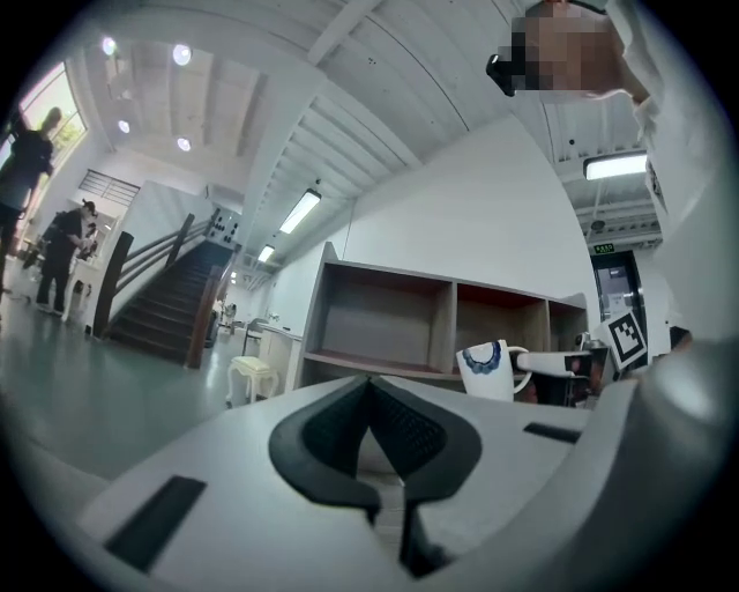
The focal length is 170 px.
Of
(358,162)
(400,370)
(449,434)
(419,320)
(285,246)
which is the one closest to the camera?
(449,434)

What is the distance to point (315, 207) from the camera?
8.340 feet

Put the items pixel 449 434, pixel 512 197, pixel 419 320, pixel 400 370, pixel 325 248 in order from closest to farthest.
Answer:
pixel 449 434
pixel 400 370
pixel 325 248
pixel 419 320
pixel 512 197

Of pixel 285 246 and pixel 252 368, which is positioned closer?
pixel 252 368

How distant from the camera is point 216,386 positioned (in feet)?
5.078

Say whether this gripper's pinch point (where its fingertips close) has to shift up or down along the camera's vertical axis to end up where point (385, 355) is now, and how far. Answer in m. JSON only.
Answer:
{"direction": "down", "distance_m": 0.122}

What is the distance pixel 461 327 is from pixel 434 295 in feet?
0.428

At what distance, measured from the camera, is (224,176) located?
2.829 metres

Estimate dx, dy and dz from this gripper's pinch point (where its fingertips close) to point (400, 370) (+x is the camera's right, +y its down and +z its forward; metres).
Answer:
(0.059, 0.108, 0.232)

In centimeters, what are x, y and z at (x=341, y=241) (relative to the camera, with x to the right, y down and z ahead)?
(-34.8, -68.1, 219.8)

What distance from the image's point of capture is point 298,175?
1931 millimetres

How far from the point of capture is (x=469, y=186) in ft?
3.289

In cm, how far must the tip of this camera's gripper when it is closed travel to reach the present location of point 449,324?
31.0

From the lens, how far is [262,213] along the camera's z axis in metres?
2.756

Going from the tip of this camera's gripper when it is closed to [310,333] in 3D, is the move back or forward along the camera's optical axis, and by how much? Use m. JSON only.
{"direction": "forward", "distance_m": 0.253}

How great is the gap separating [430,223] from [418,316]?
96.2 cm

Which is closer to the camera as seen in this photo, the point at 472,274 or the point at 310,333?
the point at 310,333

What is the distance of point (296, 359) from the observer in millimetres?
1224

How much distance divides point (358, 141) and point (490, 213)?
1488 millimetres

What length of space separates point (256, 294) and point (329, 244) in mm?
4817

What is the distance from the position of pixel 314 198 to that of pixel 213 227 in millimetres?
5420

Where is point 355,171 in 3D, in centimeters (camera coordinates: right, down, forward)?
(-15.5, -146.8, 184.7)

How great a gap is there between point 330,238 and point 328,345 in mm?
2268

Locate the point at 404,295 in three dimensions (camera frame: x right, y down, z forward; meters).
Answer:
(0.109, 0.006, 0.510)

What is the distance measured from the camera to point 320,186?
2.122 metres

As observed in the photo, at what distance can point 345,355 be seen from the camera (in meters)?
0.425

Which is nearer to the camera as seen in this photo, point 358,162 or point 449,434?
point 449,434
